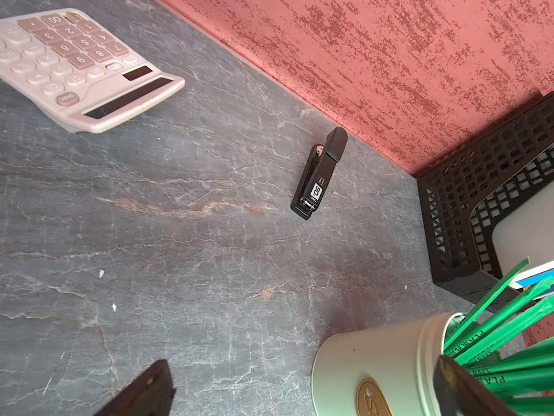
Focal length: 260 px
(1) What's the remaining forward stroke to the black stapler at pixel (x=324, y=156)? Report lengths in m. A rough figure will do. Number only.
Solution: 0.32
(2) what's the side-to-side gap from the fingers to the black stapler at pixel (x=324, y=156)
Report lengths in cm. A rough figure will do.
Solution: 3 to the right
